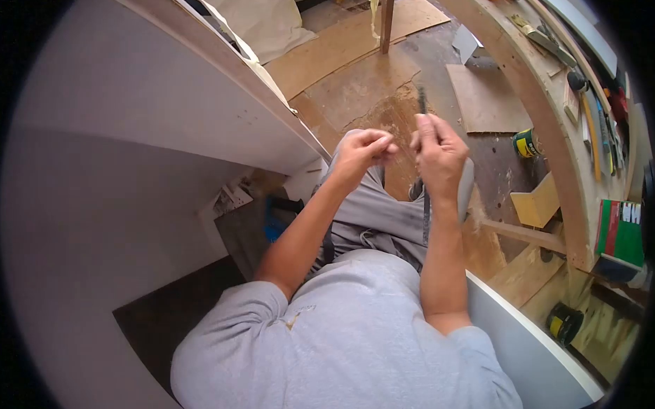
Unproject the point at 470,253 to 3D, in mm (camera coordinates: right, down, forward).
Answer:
(796, 266, 990)

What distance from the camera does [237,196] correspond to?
0.751 metres

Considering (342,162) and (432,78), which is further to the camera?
(432,78)

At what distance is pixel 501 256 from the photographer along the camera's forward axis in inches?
39.07

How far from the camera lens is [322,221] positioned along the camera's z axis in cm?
41.3

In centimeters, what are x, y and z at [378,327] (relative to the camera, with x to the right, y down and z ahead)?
(6.7, 16.0, 24.3)

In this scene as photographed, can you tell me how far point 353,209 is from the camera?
0.569m

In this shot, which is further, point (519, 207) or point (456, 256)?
point (519, 207)

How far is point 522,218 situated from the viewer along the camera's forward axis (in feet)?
2.918

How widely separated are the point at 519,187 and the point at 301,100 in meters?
1.417

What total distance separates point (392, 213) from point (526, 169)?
1.089 meters

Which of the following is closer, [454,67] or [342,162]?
[342,162]

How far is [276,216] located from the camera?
0.725 m

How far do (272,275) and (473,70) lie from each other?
5.035ft

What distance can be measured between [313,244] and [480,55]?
161.7 centimetres

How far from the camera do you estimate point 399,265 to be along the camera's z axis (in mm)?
453

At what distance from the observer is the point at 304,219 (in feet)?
1.353

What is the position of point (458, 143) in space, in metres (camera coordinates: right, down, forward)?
(0.189, -0.090, 0.264)

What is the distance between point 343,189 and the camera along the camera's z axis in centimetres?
39.9

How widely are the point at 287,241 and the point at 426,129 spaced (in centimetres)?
32.1

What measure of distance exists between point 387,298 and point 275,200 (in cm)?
51.5
